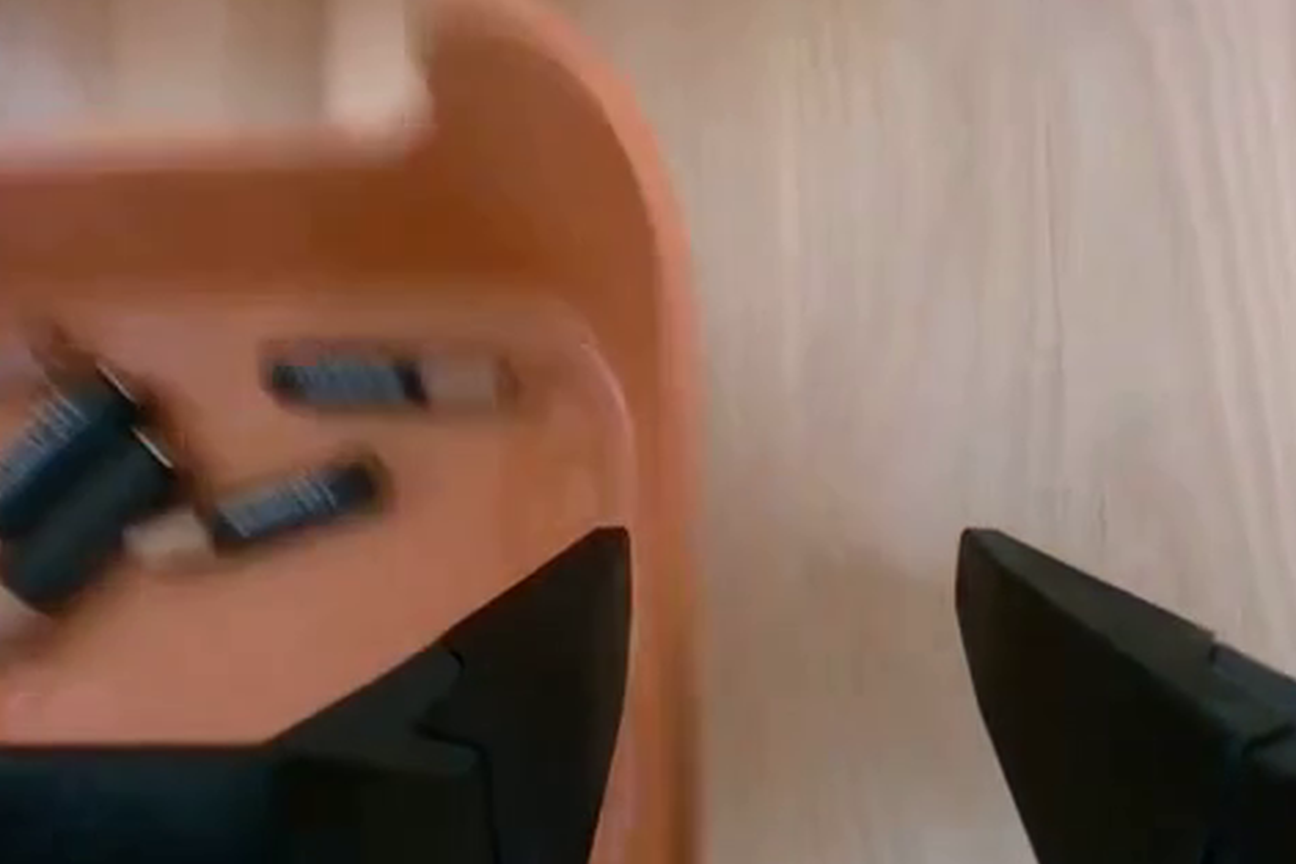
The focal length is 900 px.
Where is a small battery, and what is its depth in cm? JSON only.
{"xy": [301, 504], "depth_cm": 14.8}
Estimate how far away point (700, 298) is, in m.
0.156
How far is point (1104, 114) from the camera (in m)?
0.155
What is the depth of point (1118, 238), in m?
0.153
